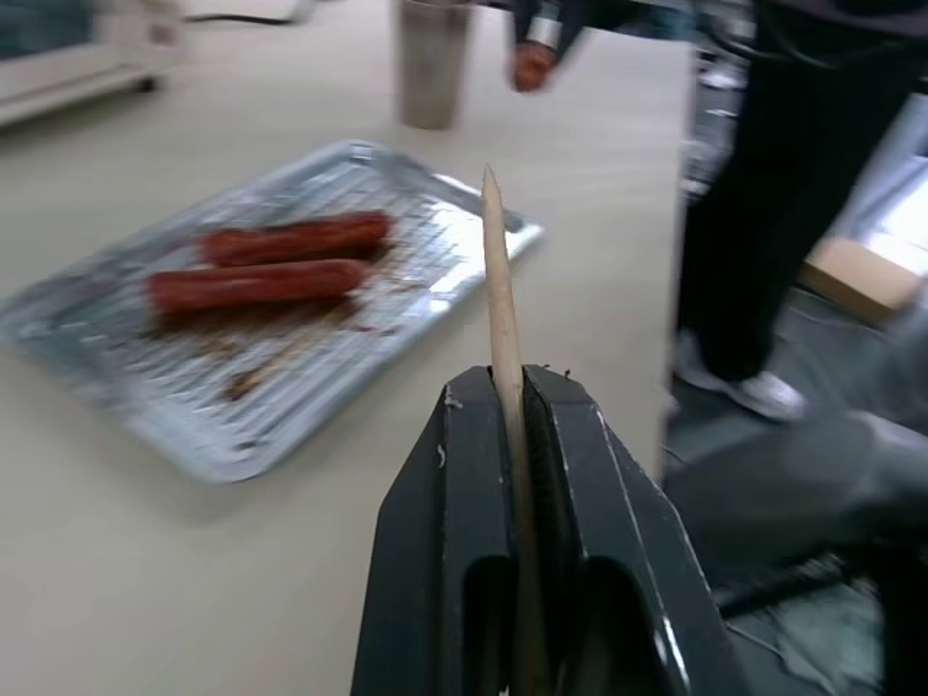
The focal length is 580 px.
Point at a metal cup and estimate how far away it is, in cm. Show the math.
Position in the image: (429, 25)
Endpoints: (398, 64), (463, 64)
Apparent size = 463 - 398 = 65 px
Actual size ≈ 4.8 cm
Depth = focal length · actual size / apparent size = 580 · 4.8 / 65 = 42.8 cm
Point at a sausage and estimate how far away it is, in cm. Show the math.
Position in the image: (353, 232)
Endpoints: (200, 254), (389, 230)
Apparent size = √((389 - 200)² + (254 - 230)²) = 191 px
Actual size ≈ 8.9 cm
Depth = focal length · actual size / apparent size = 580 · 8.9 / 191 = 27.0 cm
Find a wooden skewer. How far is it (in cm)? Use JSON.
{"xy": [529, 653], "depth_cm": 6.6}
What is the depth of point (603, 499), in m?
0.063
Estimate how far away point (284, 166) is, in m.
0.342
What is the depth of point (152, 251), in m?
0.255
